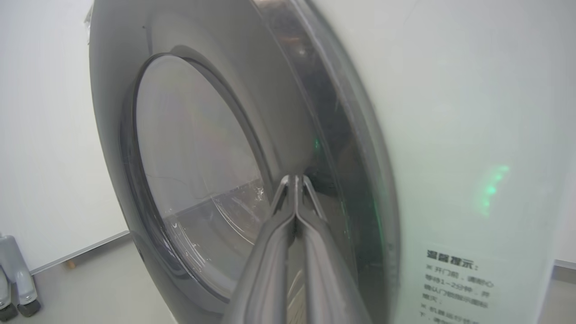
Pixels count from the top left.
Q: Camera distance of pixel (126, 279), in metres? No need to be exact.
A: 0.80 m
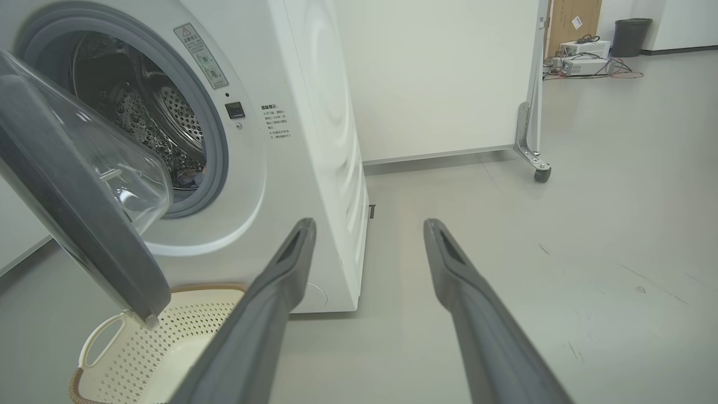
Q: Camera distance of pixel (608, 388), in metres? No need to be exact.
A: 0.43 m
